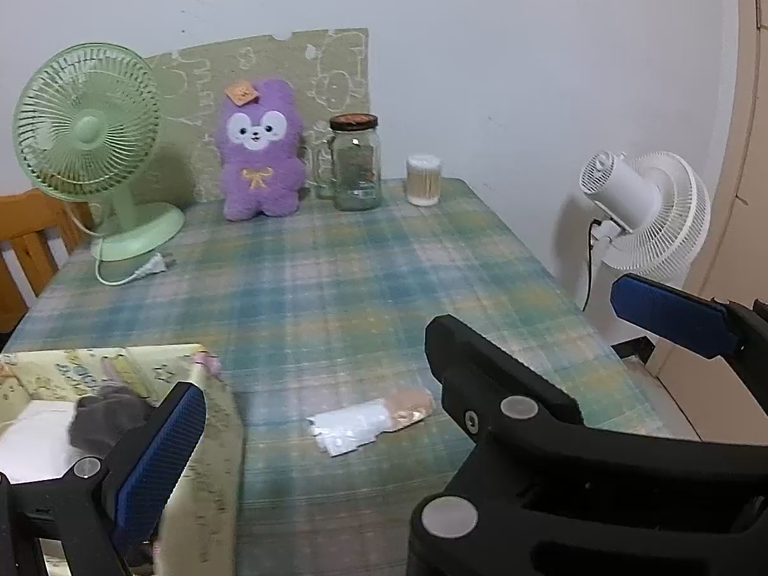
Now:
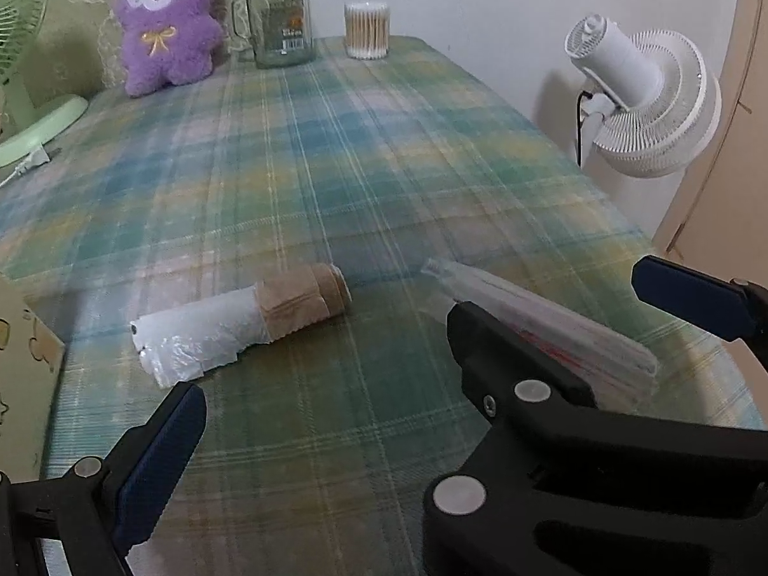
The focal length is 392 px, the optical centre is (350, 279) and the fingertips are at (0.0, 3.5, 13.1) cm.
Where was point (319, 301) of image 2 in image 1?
[421, 410]
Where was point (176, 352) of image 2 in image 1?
[342, 436]
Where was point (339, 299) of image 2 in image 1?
[430, 408]
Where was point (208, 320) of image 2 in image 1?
[359, 418]
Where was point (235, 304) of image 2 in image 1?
[373, 410]
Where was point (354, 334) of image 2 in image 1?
[436, 427]
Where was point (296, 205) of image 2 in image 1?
[393, 344]
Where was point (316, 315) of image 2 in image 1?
[418, 417]
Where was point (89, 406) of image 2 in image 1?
[271, 467]
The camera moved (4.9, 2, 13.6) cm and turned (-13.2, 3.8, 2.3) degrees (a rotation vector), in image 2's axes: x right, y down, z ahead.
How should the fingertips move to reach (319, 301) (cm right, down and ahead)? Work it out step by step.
Match in image 1: (421, 410)
Lens distortion: too large to triangulate
Depth by eye ≈ 15.5 cm
Right of the camera = (x - centre x) * depth / focal length = (319 - 350) * 15.5 / 392 = -1.2 cm
Down from the camera = (y - centre y) * depth / focal length = (301 - 279) * 15.5 / 392 = 0.9 cm
Offset = (right, down, depth) - fingertips = (-1.2, 0.9, 15.5) - (0.0, 3.5, 13.1) = (-1.2, -2.6, 2.4) cm
Between the fingers? no
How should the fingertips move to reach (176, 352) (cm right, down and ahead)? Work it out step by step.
Match in image 1: (342, 436)
Lens distortion: too large to triangulate
Depth by eye ≈ 14.2 cm
Right of the camera ≈ -6.9 cm
Down from the camera ≈ 2.9 cm
Offset = (right, down, depth) - fingertips = (-6.9, 2.9, 14.2) - (0.0, 3.5, 13.1) = (-6.9, -0.6, 1.1) cm
Between the fingers? no
